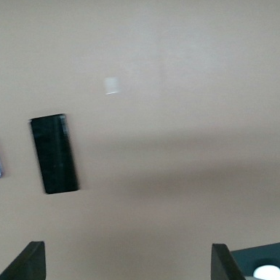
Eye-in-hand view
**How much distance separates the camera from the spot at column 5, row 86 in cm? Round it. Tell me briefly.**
Somewhere near 56 cm.

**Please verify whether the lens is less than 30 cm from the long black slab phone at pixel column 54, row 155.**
no

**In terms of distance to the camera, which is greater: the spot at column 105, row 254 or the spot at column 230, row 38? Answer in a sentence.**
The spot at column 105, row 254 is the more distant one.

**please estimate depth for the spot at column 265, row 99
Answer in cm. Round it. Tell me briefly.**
I'd say 52 cm.

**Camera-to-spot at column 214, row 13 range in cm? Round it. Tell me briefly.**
The depth is 50 cm.

